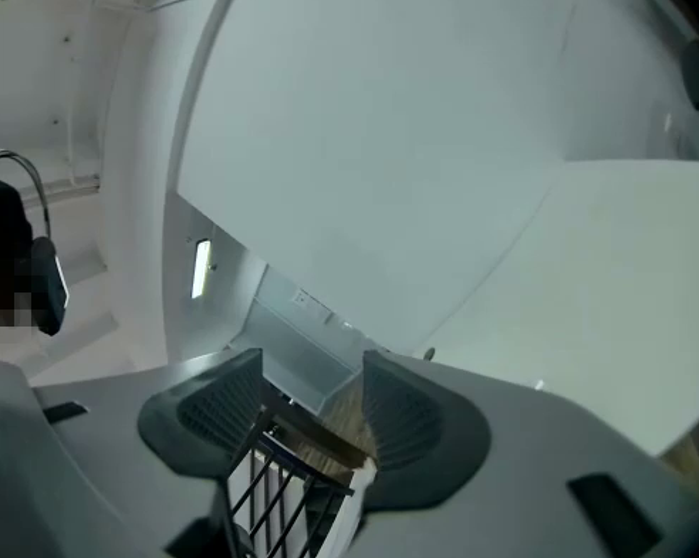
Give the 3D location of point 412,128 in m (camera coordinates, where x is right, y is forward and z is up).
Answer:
(0.208, 0.557, 0.448)

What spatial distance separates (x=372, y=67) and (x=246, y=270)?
408.1cm

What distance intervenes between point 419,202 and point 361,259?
28.7 centimetres

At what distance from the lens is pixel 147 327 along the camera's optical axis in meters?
1.875

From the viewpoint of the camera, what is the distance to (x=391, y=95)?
523 millimetres

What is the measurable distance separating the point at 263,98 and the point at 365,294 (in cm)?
87.5

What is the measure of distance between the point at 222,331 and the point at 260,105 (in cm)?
521.0

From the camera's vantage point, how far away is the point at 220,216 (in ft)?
2.970

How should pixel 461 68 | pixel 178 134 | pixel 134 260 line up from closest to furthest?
pixel 461 68 → pixel 178 134 → pixel 134 260

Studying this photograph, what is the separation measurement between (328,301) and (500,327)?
2.066ft

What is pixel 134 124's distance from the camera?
75.1cm

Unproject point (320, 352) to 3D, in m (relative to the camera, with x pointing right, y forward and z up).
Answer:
(-0.593, 4.525, -1.588)

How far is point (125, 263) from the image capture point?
1.464m

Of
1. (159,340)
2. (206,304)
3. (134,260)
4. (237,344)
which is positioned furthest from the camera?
(237,344)

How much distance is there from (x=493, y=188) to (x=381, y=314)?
597 millimetres

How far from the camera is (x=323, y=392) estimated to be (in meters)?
5.190

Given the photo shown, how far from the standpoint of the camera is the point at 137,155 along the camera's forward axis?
853 mm

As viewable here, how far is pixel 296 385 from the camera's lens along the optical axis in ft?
17.043

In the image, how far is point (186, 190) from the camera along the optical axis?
0.905 meters

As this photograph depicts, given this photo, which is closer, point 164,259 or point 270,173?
point 270,173

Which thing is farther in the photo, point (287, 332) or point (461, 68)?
point (287, 332)

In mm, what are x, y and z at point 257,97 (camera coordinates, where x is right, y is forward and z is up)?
(-338, 605, 703)

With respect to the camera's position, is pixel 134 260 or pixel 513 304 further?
pixel 134 260
